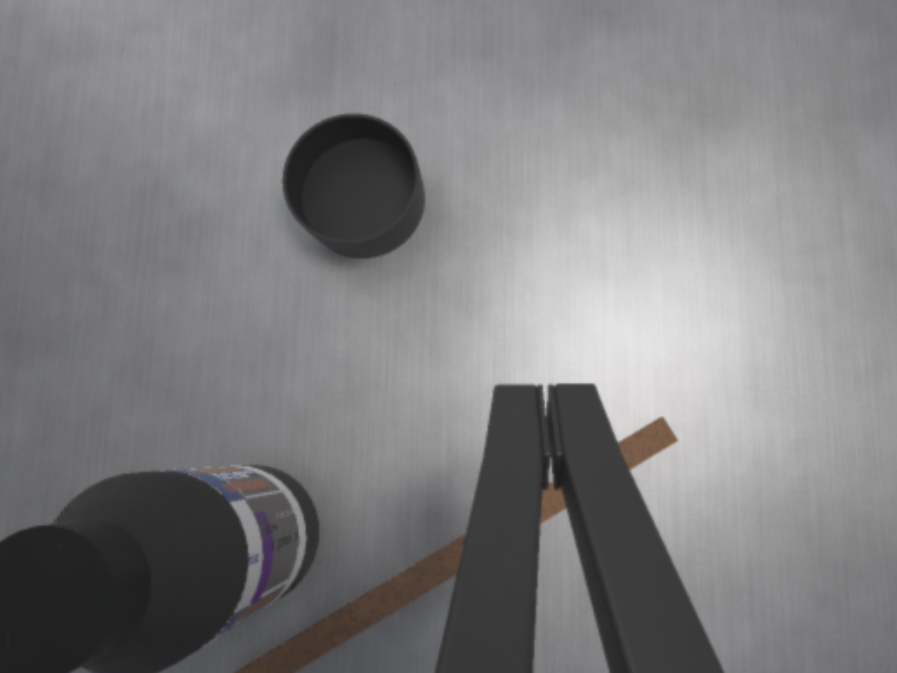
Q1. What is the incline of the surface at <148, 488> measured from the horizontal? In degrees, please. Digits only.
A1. 61

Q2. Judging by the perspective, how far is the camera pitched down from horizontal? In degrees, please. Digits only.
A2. 78

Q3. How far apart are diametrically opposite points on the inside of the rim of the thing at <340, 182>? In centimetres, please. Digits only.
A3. 4.6

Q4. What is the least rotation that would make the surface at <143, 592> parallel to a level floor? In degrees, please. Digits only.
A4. 89

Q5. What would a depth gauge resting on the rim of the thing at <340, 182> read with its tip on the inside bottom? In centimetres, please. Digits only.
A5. 1.6

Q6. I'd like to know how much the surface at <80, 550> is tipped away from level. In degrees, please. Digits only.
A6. 0

